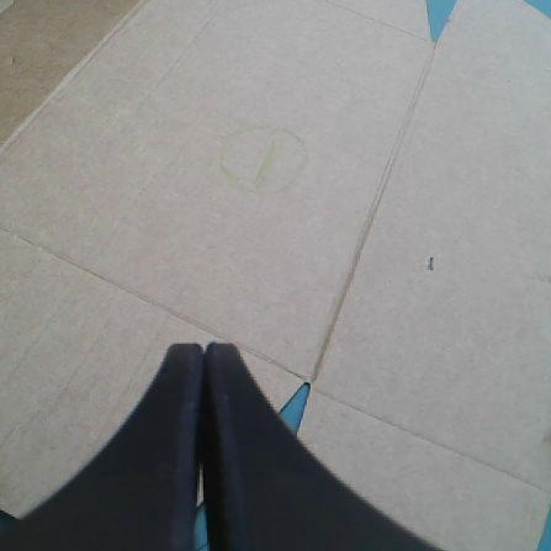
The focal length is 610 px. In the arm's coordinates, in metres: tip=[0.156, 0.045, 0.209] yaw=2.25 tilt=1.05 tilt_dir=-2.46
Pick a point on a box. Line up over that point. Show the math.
Box: pixel (208, 194)
Going straight down, the gripper lands at: (194, 542)
Offset right in the image ≈ 0.004 m
Offset up in the image ≈ 0.168 m
Image right, in the arm's axes = (cos(yaw), sin(yaw)) = (cos(2.25), sin(2.25)) = (-0.628, 0.778)
Image up, in the arm's axes = (-sin(yaw), cos(yaw)) = (-0.778, -0.628)
Move = offset right × image right + offset up × image up = 0.004 × (-0.628, 0.778) + 0.168 × (-0.778, -0.628) = (-0.133, -0.102) m
Target = tip + move = (0.156, 0.045) + (-0.133, -0.102) = (0.023, -0.057) m
Length of the move = √((-0.133)² + (-0.102)²) = 0.168 m
Lined up before moving (within 0.02 m)? 0.168 ≥ 0.02, so no
